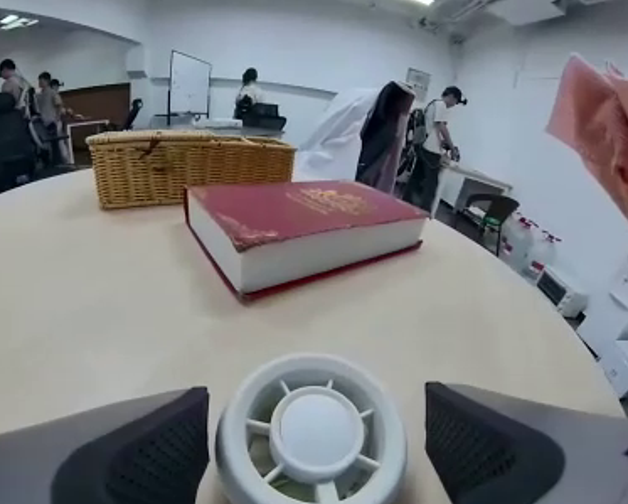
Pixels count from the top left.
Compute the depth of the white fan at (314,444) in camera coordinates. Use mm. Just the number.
75
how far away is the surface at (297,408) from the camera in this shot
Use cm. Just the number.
8.5
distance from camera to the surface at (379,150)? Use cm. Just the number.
70.2
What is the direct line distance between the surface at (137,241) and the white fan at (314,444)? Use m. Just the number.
0.274
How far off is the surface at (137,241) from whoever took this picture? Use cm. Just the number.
25.1
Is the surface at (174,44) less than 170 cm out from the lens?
No.
